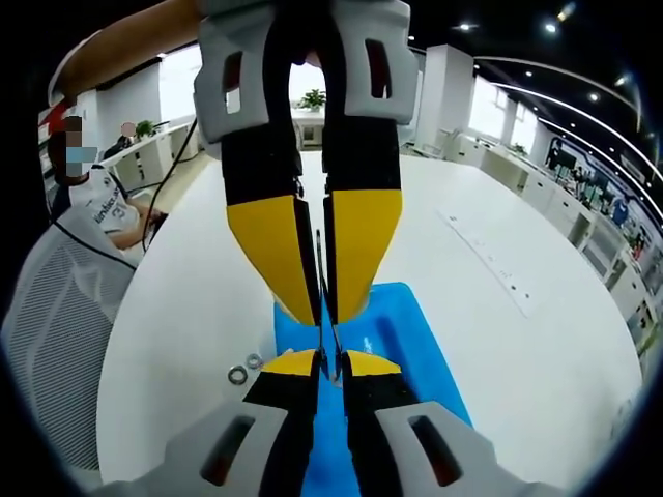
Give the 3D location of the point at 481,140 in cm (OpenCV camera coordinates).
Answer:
(233.5, -178.8, 254.2)

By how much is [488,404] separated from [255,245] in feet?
0.826

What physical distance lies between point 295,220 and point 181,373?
210 mm

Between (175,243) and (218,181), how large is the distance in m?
0.267

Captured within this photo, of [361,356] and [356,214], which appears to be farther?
[361,356]

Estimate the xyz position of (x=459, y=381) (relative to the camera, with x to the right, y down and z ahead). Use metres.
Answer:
(0.127, 0.130, 0.167)

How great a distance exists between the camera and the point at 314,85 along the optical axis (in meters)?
2.841

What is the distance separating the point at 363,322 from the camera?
0.217 m

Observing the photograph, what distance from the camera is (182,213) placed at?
0.374 meters

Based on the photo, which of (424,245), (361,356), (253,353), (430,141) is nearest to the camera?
(361,356)

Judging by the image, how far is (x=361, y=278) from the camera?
0.069m

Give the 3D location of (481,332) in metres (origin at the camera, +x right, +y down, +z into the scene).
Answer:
(0.179, 0.097, 0.210)

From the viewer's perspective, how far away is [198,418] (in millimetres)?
123

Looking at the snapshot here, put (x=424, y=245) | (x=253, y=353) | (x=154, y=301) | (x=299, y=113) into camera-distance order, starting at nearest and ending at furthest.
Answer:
(x=253, y=353)
(x=154, y=301)
(x=424, y=245)
(x=299, y=113)

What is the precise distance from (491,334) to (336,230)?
0.868 feet

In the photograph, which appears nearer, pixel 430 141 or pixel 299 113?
pixel 299 113

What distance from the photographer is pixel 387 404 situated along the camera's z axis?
6.0 centimetres

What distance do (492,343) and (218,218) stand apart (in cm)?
47.0

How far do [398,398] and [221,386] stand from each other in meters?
0.170

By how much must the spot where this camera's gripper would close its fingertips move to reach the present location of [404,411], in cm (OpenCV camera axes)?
(1.9, -1.1, -7.1)

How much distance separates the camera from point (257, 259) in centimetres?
6.4

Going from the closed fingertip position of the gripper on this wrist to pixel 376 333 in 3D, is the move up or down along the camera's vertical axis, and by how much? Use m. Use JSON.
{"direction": "down", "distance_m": 0.020}

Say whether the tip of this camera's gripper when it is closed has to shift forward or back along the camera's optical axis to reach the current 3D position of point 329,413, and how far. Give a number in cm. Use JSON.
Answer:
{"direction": "forward", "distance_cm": 2.0}

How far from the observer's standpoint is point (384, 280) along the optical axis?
0.273 meters

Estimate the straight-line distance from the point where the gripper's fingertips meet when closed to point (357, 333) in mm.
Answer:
87

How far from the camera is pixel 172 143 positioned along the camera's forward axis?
2.848 meters

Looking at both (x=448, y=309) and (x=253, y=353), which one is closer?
(x=253, y=353)
